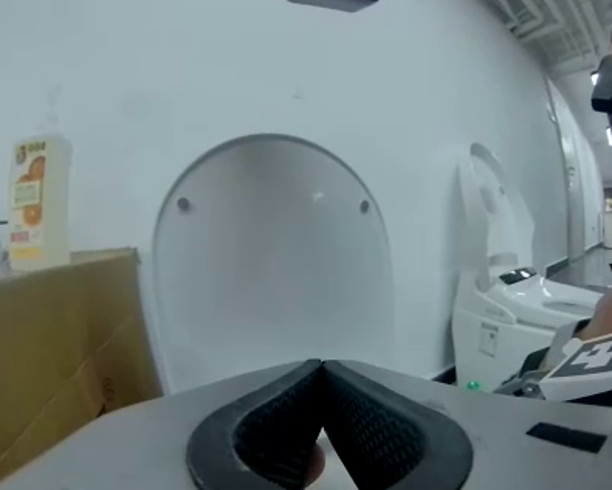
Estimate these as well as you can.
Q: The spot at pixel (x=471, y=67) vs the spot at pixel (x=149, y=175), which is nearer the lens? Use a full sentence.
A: Weighing the spot at pixel (x=471, y=67) against the spot at pixel (x=149, y=175) for camera distance, the nearer is the spot at pixel (x=149, y=175).
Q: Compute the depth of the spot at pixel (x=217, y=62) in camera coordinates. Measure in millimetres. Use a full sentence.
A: The distance between the lens and the spot at pixel (x=217, y=62) is 452 millimeters.
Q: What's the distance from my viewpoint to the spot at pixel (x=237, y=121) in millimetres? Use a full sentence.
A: Measured from the camera, the spot at pixel (x=237, y=121) is 461 millimeters away.
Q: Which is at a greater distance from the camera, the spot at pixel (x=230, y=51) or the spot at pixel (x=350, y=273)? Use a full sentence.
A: Of the pair the spot at pixel (x=230, y=51) and the spot at pixel (x=350, y=273), the one farther out is the spot at pixel (x=230, y=51).
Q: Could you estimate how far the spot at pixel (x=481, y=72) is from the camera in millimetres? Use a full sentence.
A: The spot at pixel (x=481, y=72) has a depth from the camera of 879 millimeters.
